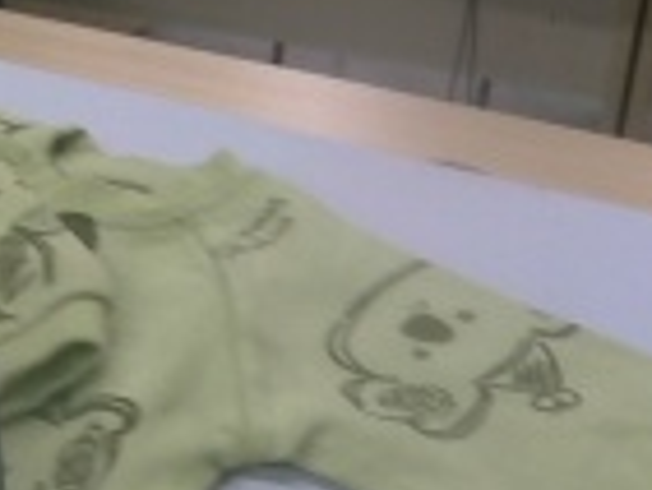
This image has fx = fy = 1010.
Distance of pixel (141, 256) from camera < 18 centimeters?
No
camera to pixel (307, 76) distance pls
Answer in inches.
Estimated at 20.4 inches.
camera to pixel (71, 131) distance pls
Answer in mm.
I'd say 388 millimeters.
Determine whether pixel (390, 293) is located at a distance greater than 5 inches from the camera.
Yes
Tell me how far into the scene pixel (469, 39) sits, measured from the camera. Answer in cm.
150.0 centimeters, roughly.
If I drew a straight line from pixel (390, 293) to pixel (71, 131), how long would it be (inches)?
Somewhere around 5.9 inches.
